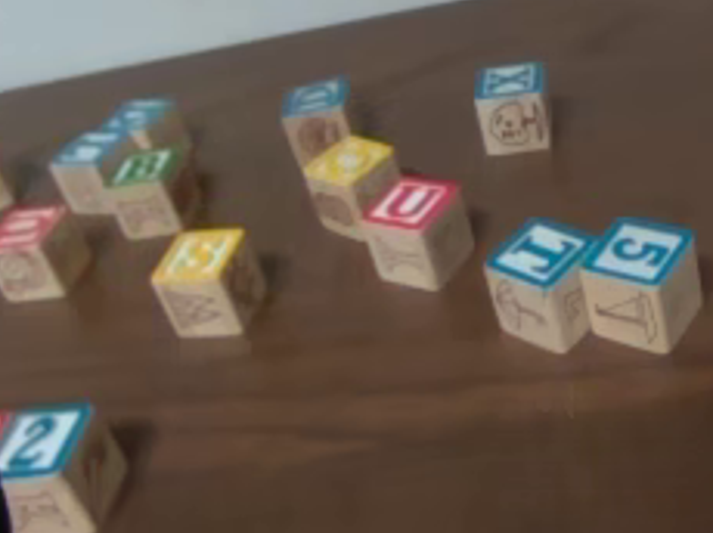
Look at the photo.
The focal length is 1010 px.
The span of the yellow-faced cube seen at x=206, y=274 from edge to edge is 0.043 m.
